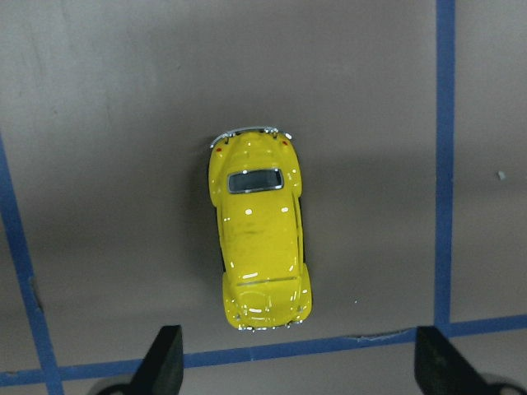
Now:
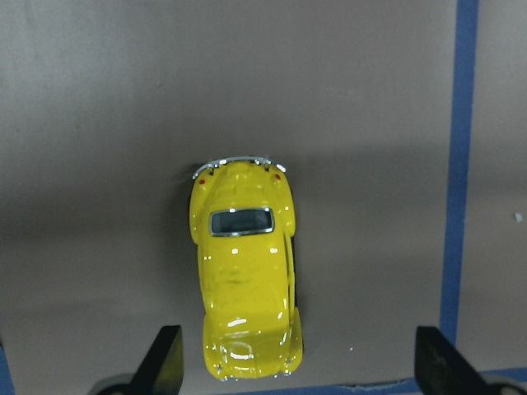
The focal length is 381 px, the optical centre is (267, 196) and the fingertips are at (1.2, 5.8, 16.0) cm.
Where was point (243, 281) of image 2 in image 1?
[258, 232]
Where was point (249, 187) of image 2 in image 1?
[260, 152]
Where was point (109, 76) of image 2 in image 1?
[134, 61]
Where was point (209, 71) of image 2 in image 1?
[222, 53]
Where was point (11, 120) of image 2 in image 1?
[50, 103]
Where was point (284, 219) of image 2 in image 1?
[292, 181]
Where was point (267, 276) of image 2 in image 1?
[279, 227]
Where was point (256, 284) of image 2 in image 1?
[269, 234]
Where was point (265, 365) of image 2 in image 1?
[277, 313]
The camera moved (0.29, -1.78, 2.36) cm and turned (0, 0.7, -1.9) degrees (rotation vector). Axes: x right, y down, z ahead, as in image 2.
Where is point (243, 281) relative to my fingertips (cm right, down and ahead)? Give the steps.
Same point in image 1: (258, 232)
Lens distortion: small
Without the rotation = (258, 232) rotated by (0, -0.7, 1.9) degrees = (252, 232)
Shift in y = 232 - 281 = -49 px
Pixels from centre = 232 - 196 = 36 px
Depth = (focal length * move down - pixels from centre * move ahead) / shift = (381 * (-1.78) - 36 * 2.36) / (-49) = (-678.18 - 84.96) / (-49) = -763.14 / (-49) = 15.6 cm
Right of the camera = (x - centre x) * depth / focal length = (243 - 267) * 15.6 / 381 = -1.0 cm
Down from the camera = (y - centre y) * depth / focal length = (281 - 196) * 15.6 / 381 = 3.5 cm
Offset = (right, down, depth) - fingertips = (-1.0, 3.5, 15.6) - (1.2, 5.8, 16.0) = (-2.2, -2.3, -0.4) cm
Is that point where the fingertips would close? no
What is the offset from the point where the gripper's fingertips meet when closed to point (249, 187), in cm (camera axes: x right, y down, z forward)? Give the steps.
Same point in image 1: (260, 152)
Lens distortion: small
Without the rotation = (260, 152) rotated by (0, -0.7, 1.9) degrees = (257, 152)
Shift in y = 152 - 187 = -35 px
Pixels from centre = 152 - 196 = -44 px
Depth = (focal length * move down - pixels from centre * move ahead) / shift = (381 * (-1.78) - (-44) * 2.36) / (-35) = (-678.18 - (-103.84)) / (-35) = -574.34 / (-35) = 16.4 cm
Right of the camera = (x - centre x) * depth / focal length = (249 - 267) * 16.4 / 381 = -0.8 cm
Down from the camera = (y - centre y) * depth / focal length = (187 - 196) * 16.4 / 381 = -0.4 cm
Offset = (right, down, depth) - fingertips = (-0.8, -0.4, 16.4) - (1.2, 5.8, 16.0) = (-2.0, -6.2, 0.4) cm
Is that point where the fingertips would close? no
